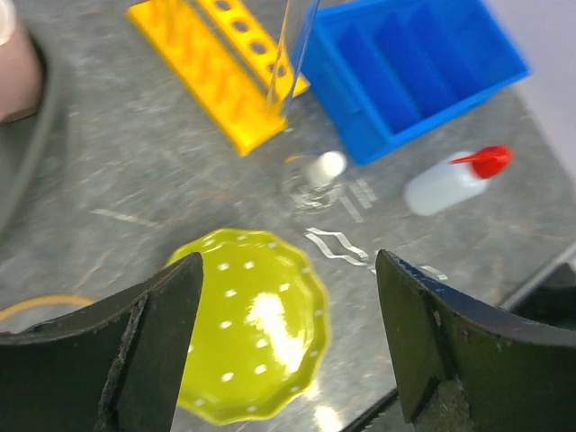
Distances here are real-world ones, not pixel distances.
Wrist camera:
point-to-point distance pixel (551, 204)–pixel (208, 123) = 59.6 cm
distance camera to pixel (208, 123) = 44.1 cm
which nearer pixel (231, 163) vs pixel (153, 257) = pixel (153, 257)
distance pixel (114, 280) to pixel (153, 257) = 4.3 cm
